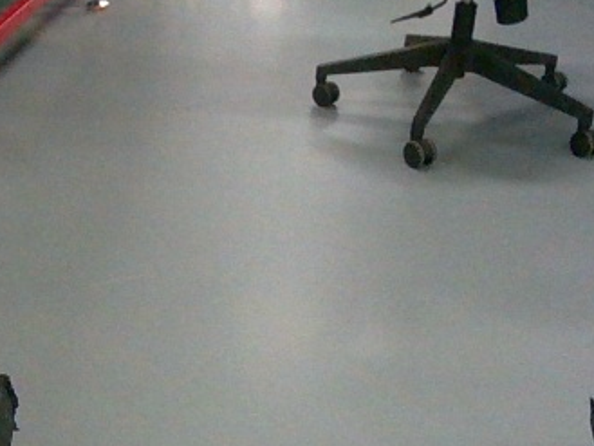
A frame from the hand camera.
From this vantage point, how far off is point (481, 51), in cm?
167.3 cm.
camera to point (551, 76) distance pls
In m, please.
It's 1.914 m away.
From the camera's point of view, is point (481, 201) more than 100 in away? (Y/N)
N
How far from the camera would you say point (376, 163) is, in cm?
I'd estimate 152.4 cm.
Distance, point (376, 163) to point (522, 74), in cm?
About 40.8 cm apart.
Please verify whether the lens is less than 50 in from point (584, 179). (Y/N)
N
